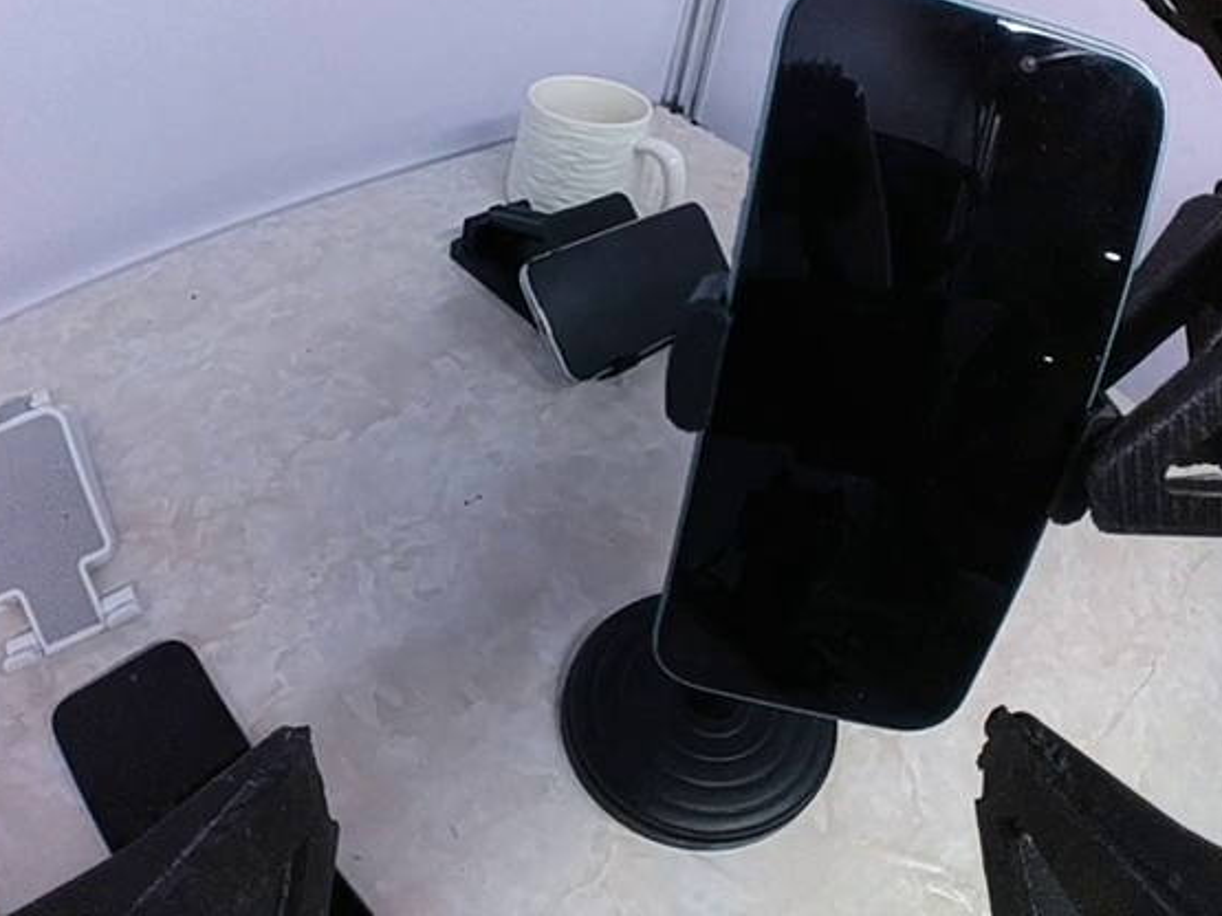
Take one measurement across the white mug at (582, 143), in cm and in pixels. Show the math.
Real size ≈ 10.0 cm
Edges: (518, 143), (663, 143)
Size in pixels = 663 - 518 = 145 px
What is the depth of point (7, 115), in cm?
33.5
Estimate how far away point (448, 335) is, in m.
0.440
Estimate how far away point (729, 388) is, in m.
0.140
